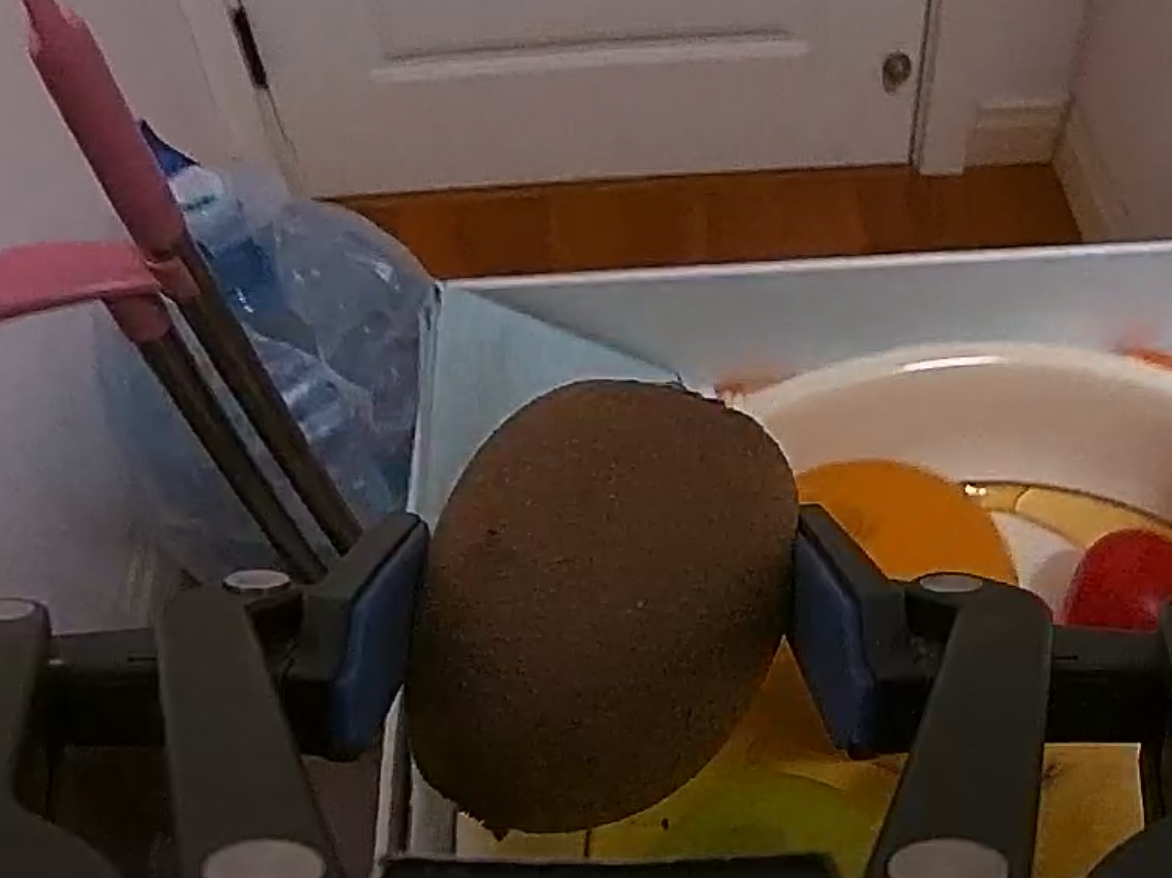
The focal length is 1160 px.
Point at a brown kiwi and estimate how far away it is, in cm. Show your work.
Pixel: (600, 617)
Edge pixels: (424, 584), (780, 637)
Span in pixels = √((780 − 424)² + (637 − 584)²) = 360 px
True span ≈ 4.2 cm
Depth = focal length × true span / span in pixels = 1160 × 4.2 / 360 = 13.5 cm
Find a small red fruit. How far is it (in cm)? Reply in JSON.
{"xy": [1127, 574], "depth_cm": 20.6}
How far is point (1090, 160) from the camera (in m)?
1.274
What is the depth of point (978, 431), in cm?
24.2
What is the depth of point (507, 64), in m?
1.291
